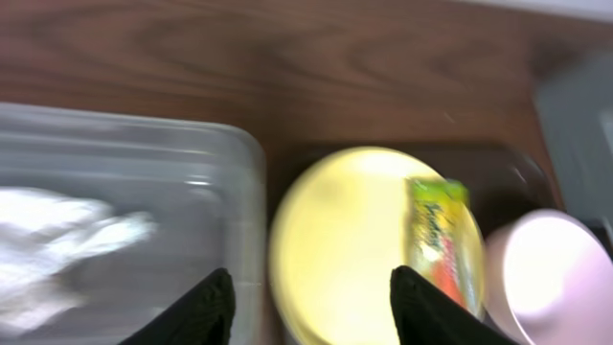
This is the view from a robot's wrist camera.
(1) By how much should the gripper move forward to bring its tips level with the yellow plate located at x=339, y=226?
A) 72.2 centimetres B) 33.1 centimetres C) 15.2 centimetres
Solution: C
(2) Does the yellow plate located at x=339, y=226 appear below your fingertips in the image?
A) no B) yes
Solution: A
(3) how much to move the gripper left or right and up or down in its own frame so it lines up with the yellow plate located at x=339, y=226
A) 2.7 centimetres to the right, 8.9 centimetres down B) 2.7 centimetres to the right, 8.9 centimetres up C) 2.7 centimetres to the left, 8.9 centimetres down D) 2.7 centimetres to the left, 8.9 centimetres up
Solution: A
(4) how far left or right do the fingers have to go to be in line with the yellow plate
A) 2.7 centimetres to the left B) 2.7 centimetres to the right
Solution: B
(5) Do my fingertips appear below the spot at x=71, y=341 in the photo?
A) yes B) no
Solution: B
